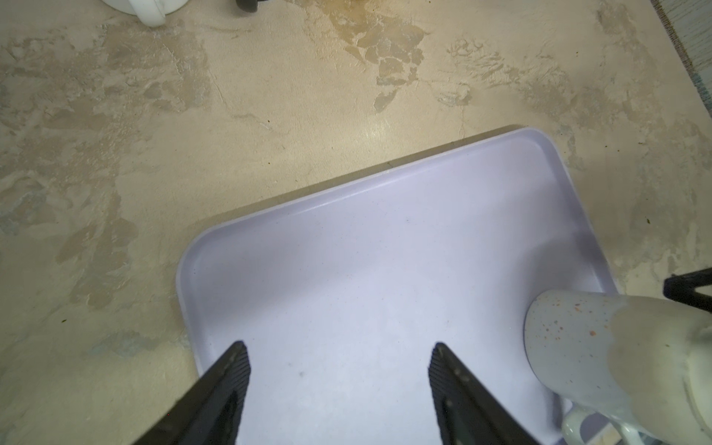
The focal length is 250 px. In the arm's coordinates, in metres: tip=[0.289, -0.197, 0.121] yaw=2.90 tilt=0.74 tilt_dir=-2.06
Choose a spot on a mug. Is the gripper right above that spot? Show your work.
Mug: pixel (619, 353)
Going straight down, the gripper lands at: (310, 319)
Offset right in the image ≈ 0.205 m
Offset up in the image ≈ -0.020 m
Image right, in the arm's axes = (cos(yaw), sin(yaw)) = (cos(2.90), sin(2.90)) = (-0.971, 0.239)
Image up, in the arm's axes = (-sin(yaw), cos(yaw)) = (-0.239, -0.971)
Move = offset right × image right + offset up × image up = 0.205 × (-0.971, 0.239) + (-0.020) × (-0.239, -0.971) = (-0.194, 0.068) m
New position = tip + move = (0.289, -0.197) + (-0.194, 0.068) = (0.095, -0.129) m
Distance to move = √((-0.194)² + 0.068²) = 0.206 m
Lined up (within 0.02 m)? 0.206 ≥ 0.02, so no
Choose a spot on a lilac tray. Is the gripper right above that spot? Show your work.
Lilac tray: pixel (416, 257)
Going straight down, the gripper lands at: (310, 319)
Offset right in the image ≈ 0.095 m
Offset up in the image ≈ 0.046 m
Image right, in the arm's axes = (cos(yaw), sin(yaw)) = (cos(2.90), sin(2.90)) = (-0.971, 0.239)
Image up, in the arm's axes = (-sin(yaw), cos(yaw)) = (-0.239, -0.971)
Move = offset right × image right + offset up × image up = 0.095 × (-0.971, 0.239) + 0.046 × (-0.239, -0.971) = (-0.103, -0.022) m
New position = tip + move = (0.289, -0.197) + (-0.103, -0.022) = (0.186, -0.219) m
Distance to move = √((-0.103)² + (-0.022)²) = 0.105 m
Lined up (within 0.02 m)? 0.105 ≥ 0.02, so no
